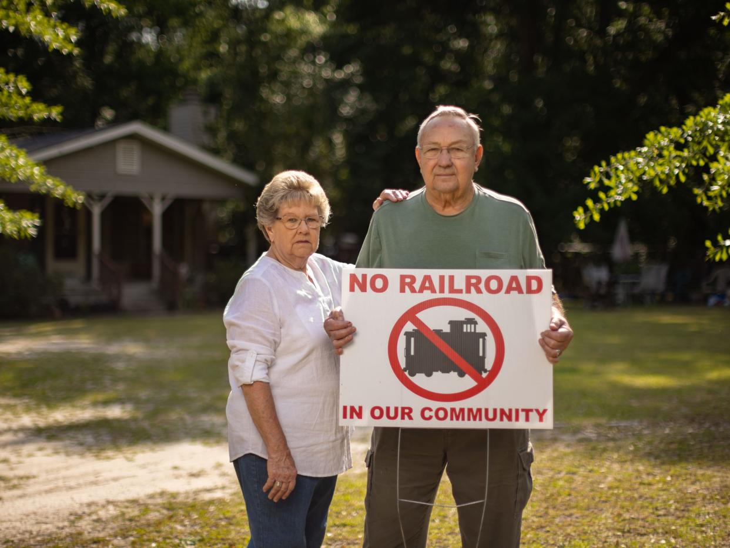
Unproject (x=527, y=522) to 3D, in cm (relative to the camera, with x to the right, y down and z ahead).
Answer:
(106, 162, 551)

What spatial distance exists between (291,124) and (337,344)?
29139 mm

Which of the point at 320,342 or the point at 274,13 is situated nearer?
the point at 320,342

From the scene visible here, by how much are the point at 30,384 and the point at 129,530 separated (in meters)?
6.58

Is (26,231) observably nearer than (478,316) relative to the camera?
No

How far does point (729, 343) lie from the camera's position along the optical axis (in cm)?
1515

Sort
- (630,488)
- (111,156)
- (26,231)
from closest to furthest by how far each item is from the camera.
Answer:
1. (26,231)
2. (630,488)
3. (111,156)

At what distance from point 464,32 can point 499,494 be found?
29.2 meters

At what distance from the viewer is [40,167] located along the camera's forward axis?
549 cm

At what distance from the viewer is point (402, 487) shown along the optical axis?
3.35 metres

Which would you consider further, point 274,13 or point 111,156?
point 274,13

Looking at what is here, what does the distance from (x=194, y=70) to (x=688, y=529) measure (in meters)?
34.3

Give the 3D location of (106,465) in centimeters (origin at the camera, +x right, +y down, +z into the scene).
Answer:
(-218, 162, 713)

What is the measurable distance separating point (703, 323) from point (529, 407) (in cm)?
1739

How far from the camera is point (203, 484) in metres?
6.52

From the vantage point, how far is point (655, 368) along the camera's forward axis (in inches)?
483

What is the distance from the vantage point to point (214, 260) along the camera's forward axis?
95.0 feet

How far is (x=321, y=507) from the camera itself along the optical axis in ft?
11.2

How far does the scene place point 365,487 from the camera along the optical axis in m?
6.36

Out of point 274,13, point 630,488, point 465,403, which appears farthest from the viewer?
point 274,13

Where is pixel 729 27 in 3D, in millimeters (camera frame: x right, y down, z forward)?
(2527, -1711, 5871)

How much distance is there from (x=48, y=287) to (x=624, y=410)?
52.3 ft

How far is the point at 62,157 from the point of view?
23.1m
